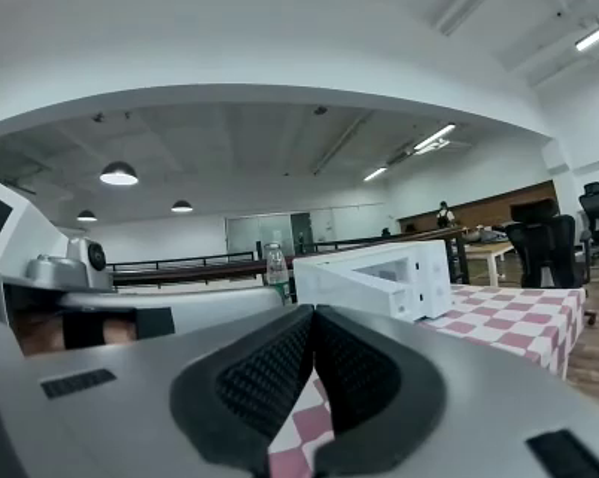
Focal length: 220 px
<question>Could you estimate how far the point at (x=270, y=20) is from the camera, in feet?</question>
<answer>4.3 feet</answer>
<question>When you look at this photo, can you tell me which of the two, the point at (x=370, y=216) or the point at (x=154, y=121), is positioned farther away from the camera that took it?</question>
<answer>The point at (x=370, y=216)</answer>
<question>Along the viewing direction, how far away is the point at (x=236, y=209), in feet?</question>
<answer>18.2 feet</answer>
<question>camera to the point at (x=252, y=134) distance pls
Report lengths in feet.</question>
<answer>13.0 feet</answer>
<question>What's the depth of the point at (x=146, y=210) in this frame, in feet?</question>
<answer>16.4 feet</answer>
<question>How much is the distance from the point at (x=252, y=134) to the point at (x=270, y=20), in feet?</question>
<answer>8.9 feet</answer>
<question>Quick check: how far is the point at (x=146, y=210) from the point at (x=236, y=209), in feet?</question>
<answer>7.3 feet</answer>
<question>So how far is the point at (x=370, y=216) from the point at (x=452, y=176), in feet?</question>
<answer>7.8 feet</answer>
